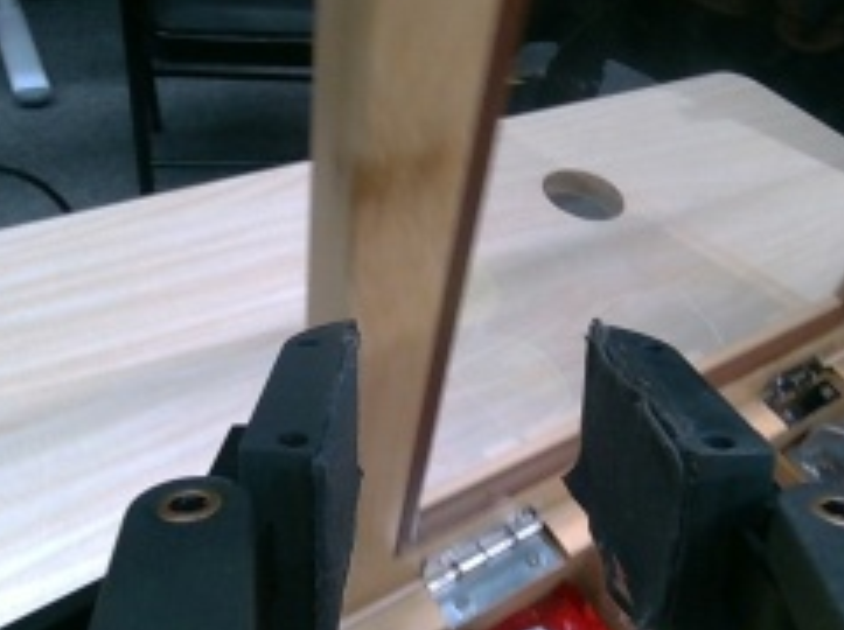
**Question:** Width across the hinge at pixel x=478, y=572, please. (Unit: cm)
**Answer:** 1.6cm

